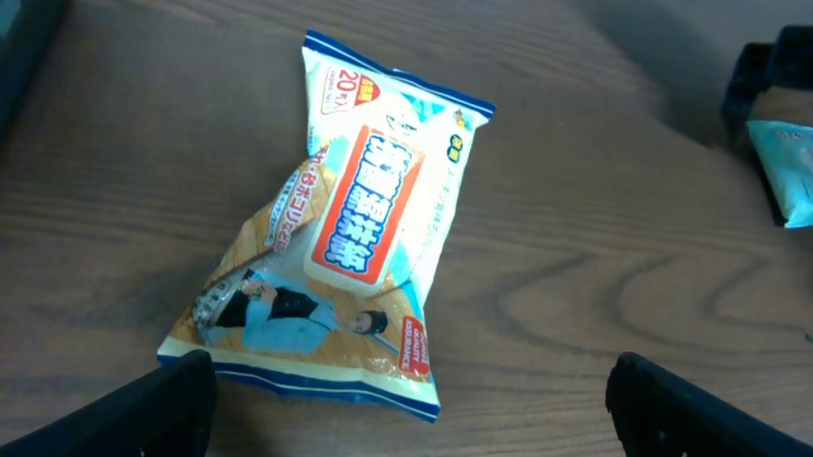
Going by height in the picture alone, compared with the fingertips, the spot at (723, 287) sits higher.
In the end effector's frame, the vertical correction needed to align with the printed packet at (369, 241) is 3.5 cm down.
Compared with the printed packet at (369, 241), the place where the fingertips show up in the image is lower.
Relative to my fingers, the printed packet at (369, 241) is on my left.
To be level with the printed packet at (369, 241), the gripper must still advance 13.1 cm.
